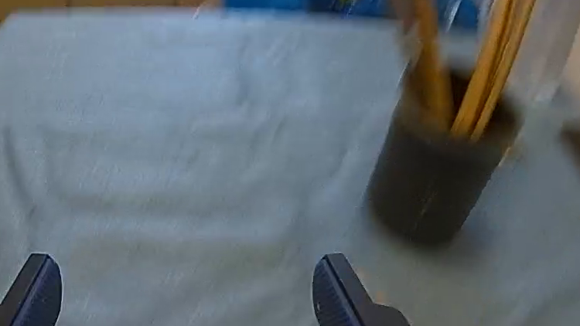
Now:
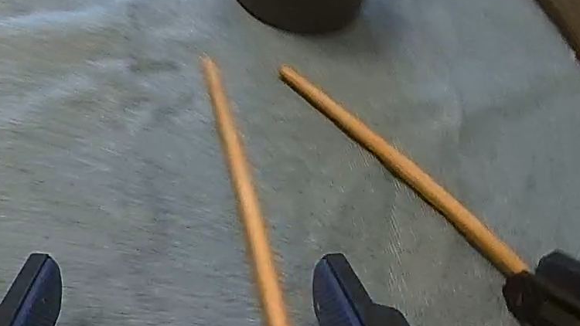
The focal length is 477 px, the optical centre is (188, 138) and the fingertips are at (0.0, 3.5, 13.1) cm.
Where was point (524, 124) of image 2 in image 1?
[577, 308]
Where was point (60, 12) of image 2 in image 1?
[233, 221]
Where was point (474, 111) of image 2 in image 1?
[539, 304]
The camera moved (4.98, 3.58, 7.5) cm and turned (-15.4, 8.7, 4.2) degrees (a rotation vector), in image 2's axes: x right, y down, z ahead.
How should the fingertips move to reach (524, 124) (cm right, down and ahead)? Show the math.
In image 1: (577, 308)
Lens distortion: too large to triangulate
Depth by eye ≈ 20.9 cm
Right of the camera ≈ 18.1 cm
Down from the camera ≈ -0.7 cm
Offset = (right, down, depth) - fingertips = (18.1, -0.7, 20.9) - (0.0, 3.5, 13.1) = (18.1, -4.2, 7.8) cm
If I closed now, would that point be between the fingertips? no
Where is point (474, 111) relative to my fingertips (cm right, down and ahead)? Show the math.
In image 1: (539, 304)
Lens distortion: too large to triangulate
Depth by eye ≈ 21.1 cm
Right of the camera ≈ 14.6 cm
Down from the camera ≈ -1.4 cm
Offset = (right, down, depth) - fingertips = (14.6, -1.4, 21.1) - (0.0, 3.5, 13.1) = (14.6, -4.9, 8.0) cm
If I closed now, would that point be between the fingertips? no
